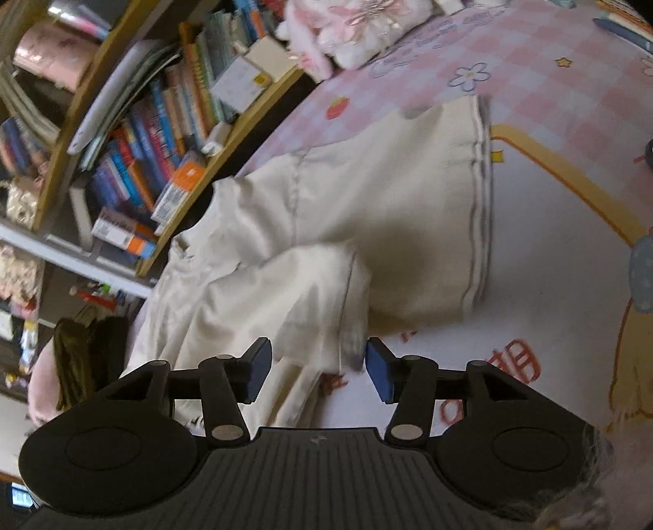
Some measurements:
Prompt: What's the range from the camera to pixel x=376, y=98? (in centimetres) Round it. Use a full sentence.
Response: Measured from the camera, pixel x=376, y=98 is 29 cm away.

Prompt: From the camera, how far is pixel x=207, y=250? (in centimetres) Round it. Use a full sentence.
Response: The z-distance from the camera to pixel x=207, y=250 is 45 cm.

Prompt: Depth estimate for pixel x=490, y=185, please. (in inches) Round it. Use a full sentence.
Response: Looking through the camera, pixel x=490, y=185 is about 7 in away.

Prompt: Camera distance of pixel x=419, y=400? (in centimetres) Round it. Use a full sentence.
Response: Seen from the camera, pixel x=419, y=400 lies at a depth of 7 cm.

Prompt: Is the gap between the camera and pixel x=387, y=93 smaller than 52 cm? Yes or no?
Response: Yes.

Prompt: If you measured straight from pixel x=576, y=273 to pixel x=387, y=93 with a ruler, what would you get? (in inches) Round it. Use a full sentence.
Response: Between pixel x=576, y=273 and pixel x=387, y=93, the distance is 10 in.

